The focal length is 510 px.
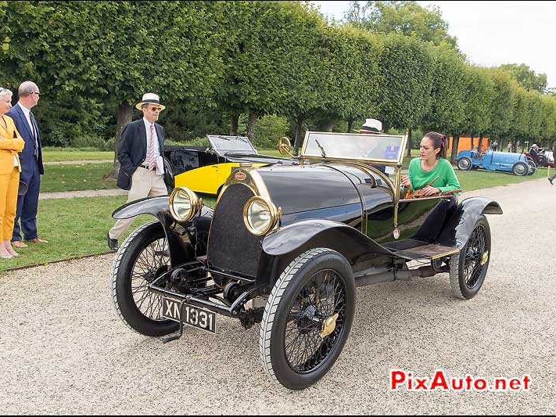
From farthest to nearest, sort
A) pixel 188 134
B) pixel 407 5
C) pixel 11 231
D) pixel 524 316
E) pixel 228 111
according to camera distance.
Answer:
1. pixel 407 5
2. pixel 188 134
3. pixel 228 111
4. pixel 11 231
5. pixel 524 316

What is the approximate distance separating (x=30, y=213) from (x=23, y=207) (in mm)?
107

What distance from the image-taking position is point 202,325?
9.49 feet

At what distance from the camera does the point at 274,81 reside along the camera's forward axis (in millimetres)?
13916

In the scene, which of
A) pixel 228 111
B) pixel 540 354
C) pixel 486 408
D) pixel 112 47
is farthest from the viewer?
pixel 228 111

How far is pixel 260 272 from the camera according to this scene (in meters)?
3.00

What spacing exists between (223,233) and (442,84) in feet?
73.8

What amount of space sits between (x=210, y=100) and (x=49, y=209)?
6.01 meters

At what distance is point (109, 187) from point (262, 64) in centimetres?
523

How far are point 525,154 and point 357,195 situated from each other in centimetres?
2343

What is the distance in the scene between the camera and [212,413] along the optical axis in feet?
8.29

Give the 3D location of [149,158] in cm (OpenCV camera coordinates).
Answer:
(-140, -55, 551)

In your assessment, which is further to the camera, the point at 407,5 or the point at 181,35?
the point at 407,5

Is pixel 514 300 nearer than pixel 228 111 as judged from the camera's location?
Yes

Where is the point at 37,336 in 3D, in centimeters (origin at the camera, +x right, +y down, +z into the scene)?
(-158, 84, 329)

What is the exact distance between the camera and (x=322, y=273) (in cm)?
301

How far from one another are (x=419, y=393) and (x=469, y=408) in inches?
10.5

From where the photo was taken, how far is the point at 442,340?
143 inches

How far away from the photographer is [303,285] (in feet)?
9.13

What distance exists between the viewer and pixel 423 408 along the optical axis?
2.69 metres

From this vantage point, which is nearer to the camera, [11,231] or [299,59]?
[11,231]

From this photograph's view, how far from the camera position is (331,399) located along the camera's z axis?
2.76m

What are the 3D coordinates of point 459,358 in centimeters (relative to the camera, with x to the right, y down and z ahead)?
(118, 98, 332)
